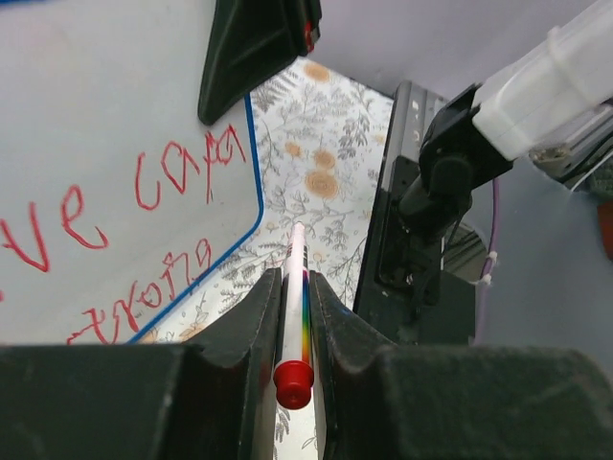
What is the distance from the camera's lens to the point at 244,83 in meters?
0.240

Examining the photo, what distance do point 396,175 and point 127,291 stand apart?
337mm

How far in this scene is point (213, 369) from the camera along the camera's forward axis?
0.137 feet

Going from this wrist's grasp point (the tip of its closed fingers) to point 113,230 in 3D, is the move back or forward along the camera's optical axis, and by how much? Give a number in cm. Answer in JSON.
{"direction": "forward", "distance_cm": 6.3}

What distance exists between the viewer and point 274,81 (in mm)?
498

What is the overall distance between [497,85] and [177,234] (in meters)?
0.265

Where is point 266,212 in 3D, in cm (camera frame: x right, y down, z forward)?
(-3.2, -2.1, 37.5)

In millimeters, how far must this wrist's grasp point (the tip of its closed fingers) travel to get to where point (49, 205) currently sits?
124

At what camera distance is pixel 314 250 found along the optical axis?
36.8cm

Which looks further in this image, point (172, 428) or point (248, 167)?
point (248, 167)

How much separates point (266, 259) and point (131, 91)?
7.47 inches

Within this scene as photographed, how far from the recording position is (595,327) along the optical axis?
17.24 inches

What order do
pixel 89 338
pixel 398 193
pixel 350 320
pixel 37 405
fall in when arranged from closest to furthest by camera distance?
pixel 37 405
pixel 350 320
pixel 89 338
pixel 398 193

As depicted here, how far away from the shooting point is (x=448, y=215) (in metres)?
0.369

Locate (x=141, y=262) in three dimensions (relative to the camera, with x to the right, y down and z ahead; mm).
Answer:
(-101, 18, 240)

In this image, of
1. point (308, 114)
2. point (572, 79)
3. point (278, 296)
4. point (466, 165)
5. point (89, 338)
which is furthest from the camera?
point (308, 114)

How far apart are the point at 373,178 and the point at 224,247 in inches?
8.67

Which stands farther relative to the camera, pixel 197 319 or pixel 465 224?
pixel 465 224

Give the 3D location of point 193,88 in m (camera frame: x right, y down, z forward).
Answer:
(-0.063, -0.087, 0.225)

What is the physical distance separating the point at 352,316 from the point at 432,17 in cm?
57.1

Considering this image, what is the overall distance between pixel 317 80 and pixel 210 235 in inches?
13.41

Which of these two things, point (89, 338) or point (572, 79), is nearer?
point (89, 338)

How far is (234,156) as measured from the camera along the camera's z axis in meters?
0.280

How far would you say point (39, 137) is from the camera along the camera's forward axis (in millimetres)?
164

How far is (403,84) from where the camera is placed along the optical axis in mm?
604

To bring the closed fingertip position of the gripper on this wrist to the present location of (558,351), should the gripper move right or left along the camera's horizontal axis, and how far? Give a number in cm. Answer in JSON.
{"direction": "right", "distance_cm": 2.5}

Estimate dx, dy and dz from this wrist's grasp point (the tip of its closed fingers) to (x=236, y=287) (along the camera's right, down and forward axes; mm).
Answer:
(-52, 28, 171)
